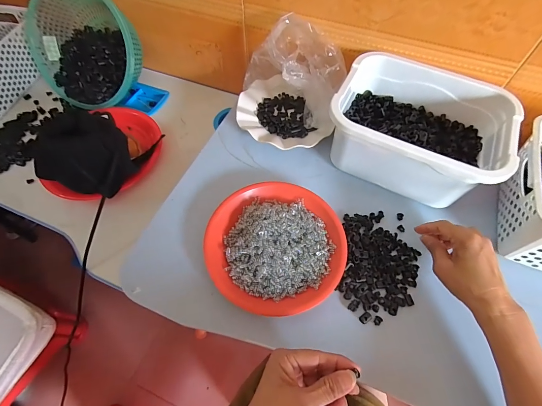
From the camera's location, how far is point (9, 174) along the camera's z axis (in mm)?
562

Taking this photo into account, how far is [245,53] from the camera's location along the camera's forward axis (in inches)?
23.39

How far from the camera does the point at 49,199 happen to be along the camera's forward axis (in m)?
0.530

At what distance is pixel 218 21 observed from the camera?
55.8cm

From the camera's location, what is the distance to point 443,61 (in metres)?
0.466

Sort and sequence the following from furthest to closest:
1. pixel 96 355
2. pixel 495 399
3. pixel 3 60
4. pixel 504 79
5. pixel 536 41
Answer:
pixel 96 355, pixel 3 60, pixel 504 79, pixel 536 41, pixel 495 399

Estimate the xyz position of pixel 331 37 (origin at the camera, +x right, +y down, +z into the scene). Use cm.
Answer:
(10.2, -27.8, 49.7)

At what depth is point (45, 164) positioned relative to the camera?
0.485 m

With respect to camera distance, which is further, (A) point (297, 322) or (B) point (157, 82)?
(B) point (157, 82)

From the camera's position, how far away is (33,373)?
874 mm

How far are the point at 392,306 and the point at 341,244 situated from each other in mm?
104

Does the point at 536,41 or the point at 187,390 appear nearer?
the point at 536,41

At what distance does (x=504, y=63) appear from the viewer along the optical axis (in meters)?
0.437

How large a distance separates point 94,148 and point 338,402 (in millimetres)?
480

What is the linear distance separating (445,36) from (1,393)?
39.80 inches

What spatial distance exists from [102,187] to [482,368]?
590 millimetres

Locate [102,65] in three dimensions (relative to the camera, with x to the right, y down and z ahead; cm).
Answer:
(-36.2, -29.4, 63.5)

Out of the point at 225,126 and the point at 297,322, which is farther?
the point at 225,126

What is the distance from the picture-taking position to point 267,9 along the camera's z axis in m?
0.507

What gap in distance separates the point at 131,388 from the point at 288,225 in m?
0.833

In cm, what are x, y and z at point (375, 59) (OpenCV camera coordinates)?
(17.0, -23.4, 48.3)

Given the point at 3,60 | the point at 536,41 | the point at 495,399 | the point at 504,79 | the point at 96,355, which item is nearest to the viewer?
the point at 495,399

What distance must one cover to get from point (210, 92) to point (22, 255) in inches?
37.61
